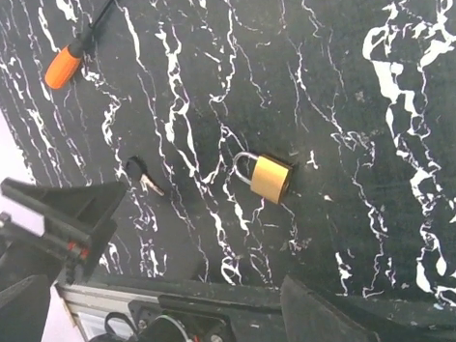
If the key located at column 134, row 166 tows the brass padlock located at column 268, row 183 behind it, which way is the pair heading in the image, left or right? Left.
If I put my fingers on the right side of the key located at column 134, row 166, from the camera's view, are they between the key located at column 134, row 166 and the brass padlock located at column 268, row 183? Yes.
